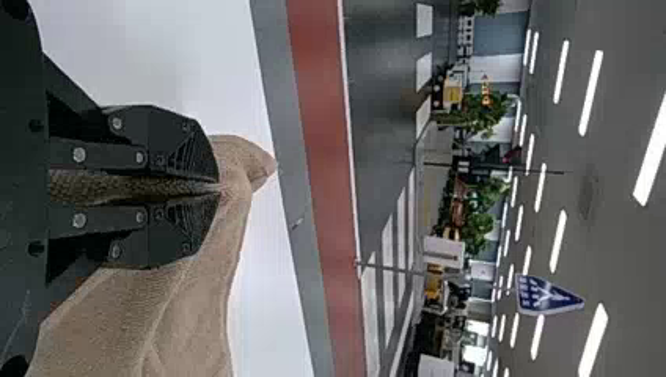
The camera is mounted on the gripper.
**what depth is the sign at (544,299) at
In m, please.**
The sign at (544,299) sits about 2.829 metres away.

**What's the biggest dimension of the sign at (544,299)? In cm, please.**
Roughly 47.3 centimetres at its longest.

